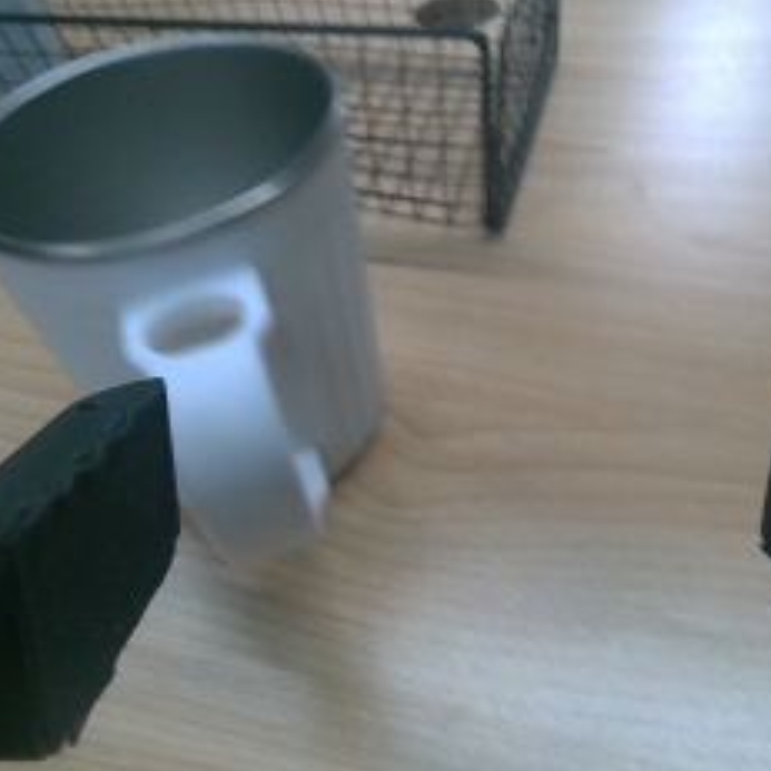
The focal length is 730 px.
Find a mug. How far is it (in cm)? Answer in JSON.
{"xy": [181, 275], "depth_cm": 13.4}
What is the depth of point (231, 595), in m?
0.19
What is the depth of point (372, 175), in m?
0.31
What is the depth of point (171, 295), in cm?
13.6
